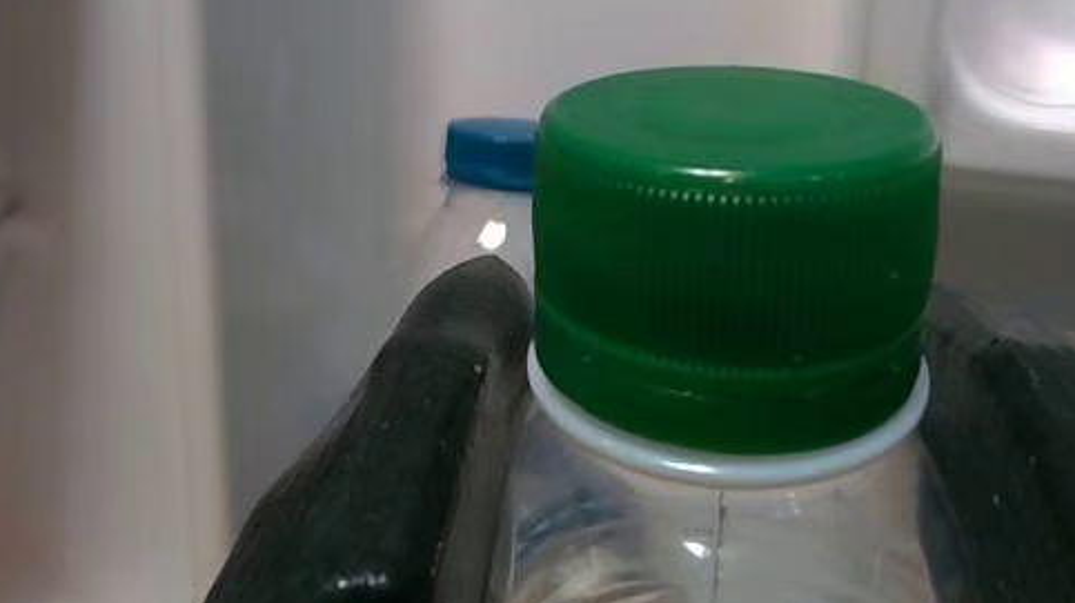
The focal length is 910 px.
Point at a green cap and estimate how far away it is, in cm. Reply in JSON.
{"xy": [733, 248], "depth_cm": 6.0}
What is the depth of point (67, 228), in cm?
31.0
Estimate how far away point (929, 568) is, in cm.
7.5
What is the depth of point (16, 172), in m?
0.324
